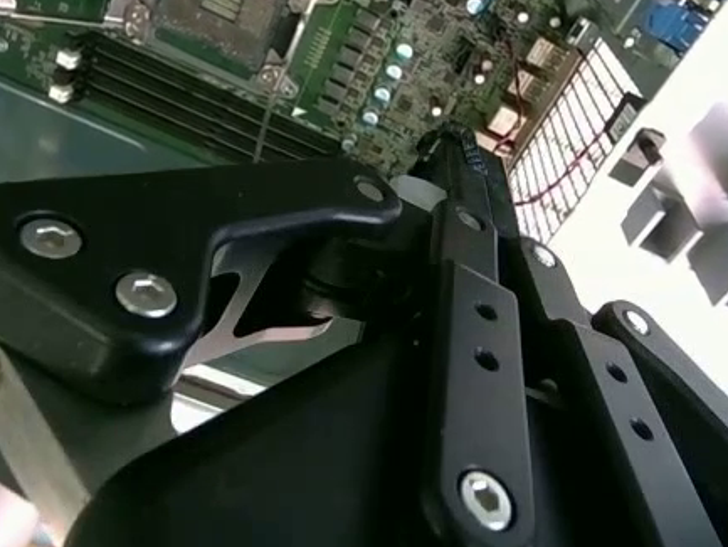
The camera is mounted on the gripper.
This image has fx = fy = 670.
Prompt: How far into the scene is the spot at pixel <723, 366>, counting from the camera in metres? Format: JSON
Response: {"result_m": 0.465}

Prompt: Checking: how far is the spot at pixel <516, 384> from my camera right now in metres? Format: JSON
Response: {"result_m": 0.084}

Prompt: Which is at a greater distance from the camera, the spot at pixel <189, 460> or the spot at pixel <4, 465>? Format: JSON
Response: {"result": "spot at pixel <4, 465>"}

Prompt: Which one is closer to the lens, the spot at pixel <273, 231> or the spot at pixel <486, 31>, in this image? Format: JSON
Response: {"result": "spot at pixel <273, 231>"}

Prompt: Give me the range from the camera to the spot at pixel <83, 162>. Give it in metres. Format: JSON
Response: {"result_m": 0.340}

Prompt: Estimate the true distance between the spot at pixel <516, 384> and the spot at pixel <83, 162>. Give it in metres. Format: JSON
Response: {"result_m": 0.310}

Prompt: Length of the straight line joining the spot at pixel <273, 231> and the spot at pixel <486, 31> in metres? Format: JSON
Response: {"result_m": 0.261}

